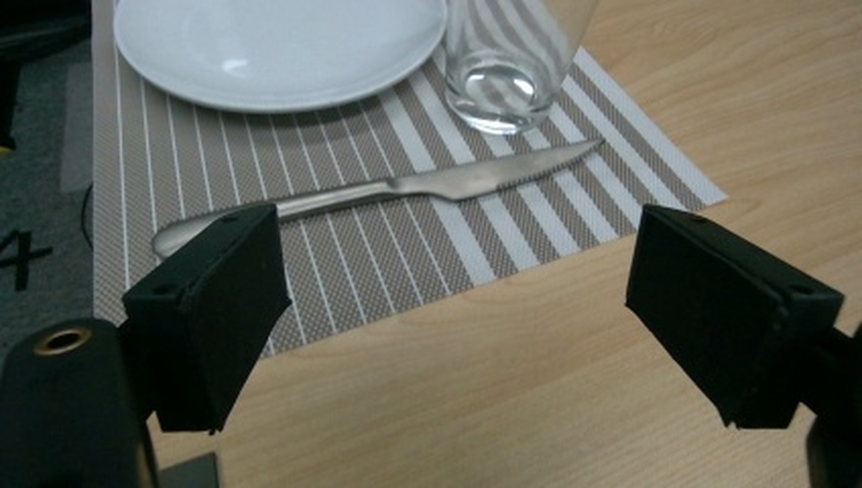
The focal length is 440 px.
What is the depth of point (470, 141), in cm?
24.7
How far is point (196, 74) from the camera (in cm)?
25.3
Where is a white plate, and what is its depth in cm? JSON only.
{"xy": [265, 55], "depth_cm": 27.4}
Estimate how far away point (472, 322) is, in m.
0.189
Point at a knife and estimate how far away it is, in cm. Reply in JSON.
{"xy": [456, 184], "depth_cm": 22.2}
